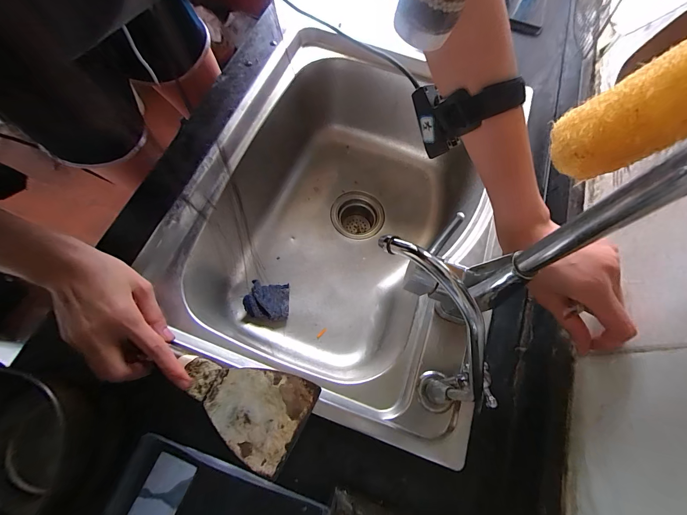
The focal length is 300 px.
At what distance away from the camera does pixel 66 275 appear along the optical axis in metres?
0.293

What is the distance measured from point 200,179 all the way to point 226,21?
1496 mm

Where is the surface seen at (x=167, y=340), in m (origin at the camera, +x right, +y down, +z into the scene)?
(-0.182, 0.085, 0.312)

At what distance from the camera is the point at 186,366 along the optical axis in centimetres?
30.9

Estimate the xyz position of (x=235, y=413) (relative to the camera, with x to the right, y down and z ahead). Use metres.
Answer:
(-0.111, 0.161, 0.311)

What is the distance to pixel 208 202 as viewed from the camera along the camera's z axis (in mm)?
418

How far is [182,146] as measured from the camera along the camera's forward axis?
1.441 ft

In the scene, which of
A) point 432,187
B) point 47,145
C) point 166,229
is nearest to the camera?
point 166,229

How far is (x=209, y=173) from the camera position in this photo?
419 millimetres

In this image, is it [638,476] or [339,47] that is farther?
[339,47]

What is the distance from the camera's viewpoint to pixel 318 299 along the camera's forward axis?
54.9cm

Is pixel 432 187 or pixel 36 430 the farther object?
pixel 432 187

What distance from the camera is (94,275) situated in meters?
0.295

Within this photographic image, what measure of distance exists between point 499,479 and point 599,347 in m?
0.174

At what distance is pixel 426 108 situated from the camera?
30.9cm

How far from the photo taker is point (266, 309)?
0.512 metres

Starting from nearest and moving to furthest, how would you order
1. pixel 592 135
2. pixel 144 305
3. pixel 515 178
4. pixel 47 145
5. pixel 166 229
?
1. pixel 592 135
2. pixel 515 178
3. pixel 144 305
4. pixel 166 229
5. pixel 47 145

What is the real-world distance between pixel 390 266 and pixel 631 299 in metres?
0.349

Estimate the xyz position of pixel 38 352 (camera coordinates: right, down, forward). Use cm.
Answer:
(-33.6, 10.4, 33.3)

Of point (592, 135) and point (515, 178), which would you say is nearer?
point (592, 135)

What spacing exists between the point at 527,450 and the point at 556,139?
11.74 inches

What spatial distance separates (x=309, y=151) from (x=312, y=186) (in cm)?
7.7

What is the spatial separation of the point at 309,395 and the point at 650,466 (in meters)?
0.276
